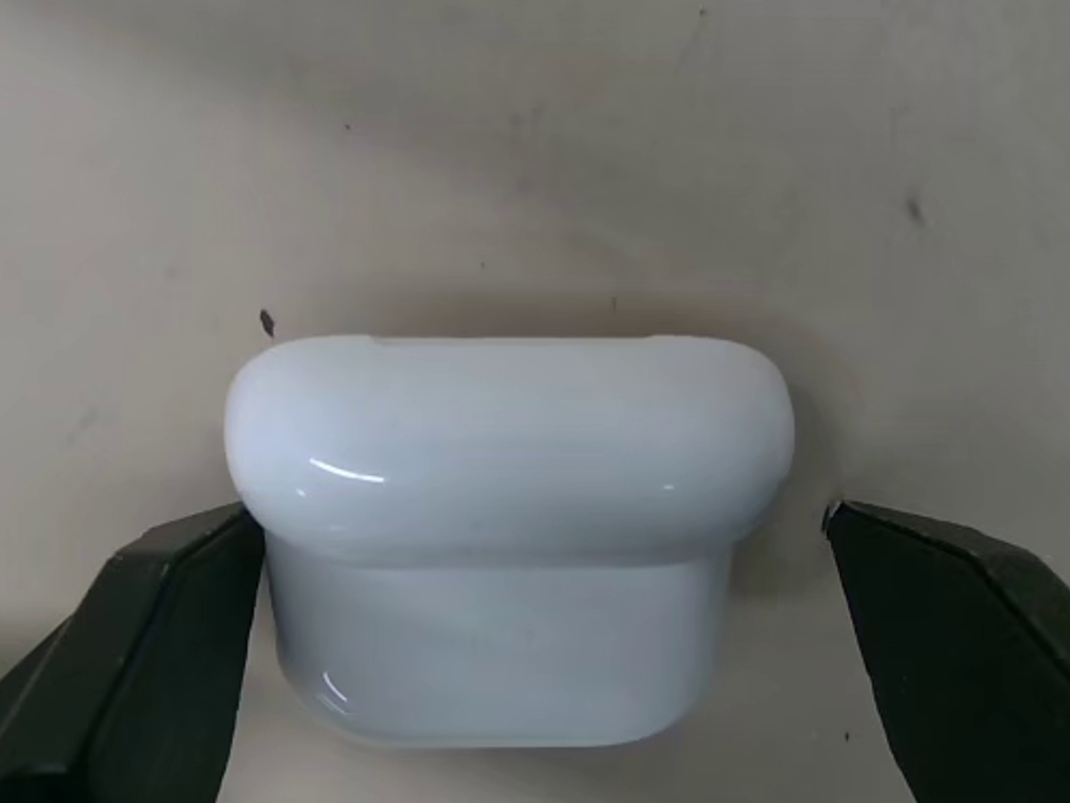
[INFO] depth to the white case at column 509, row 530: 3.0 in.
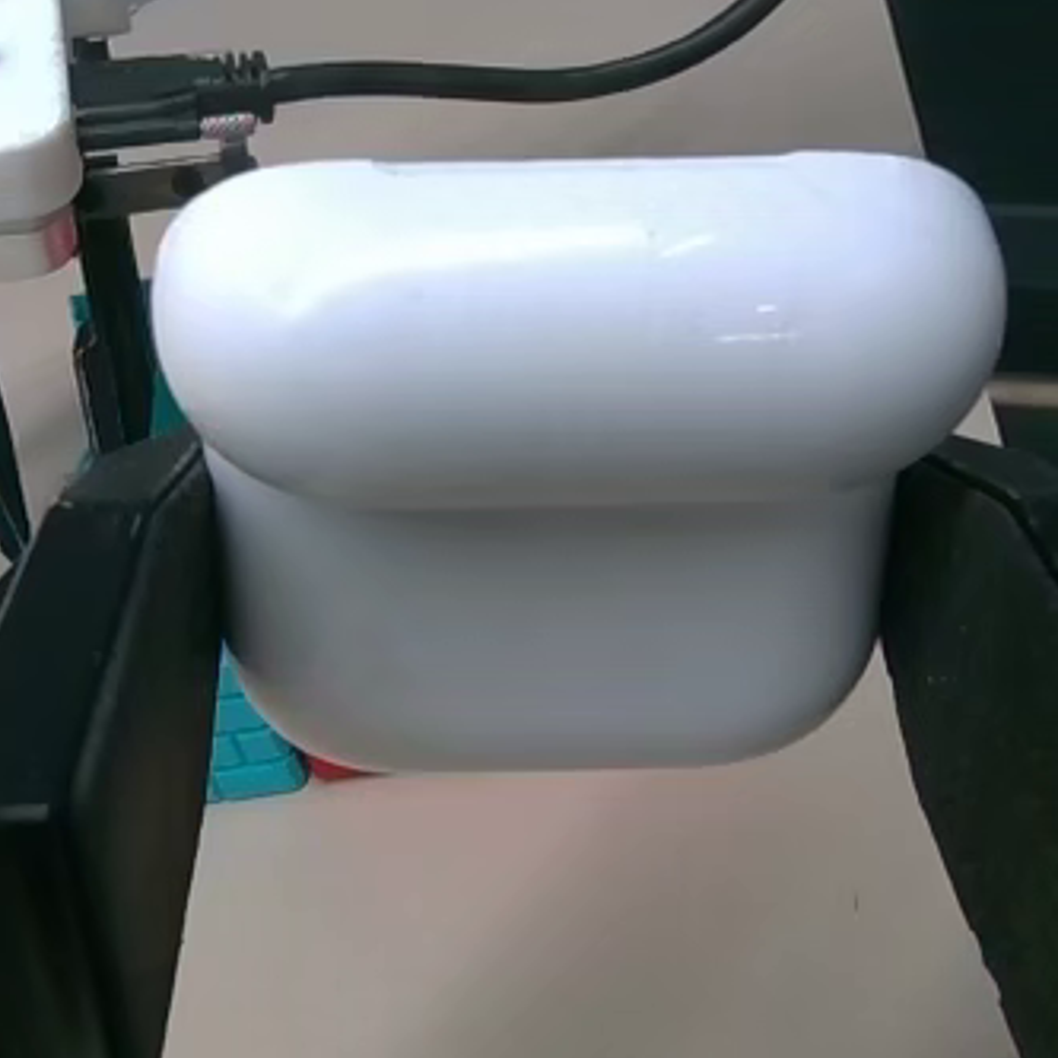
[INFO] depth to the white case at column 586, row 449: 2.9 in.
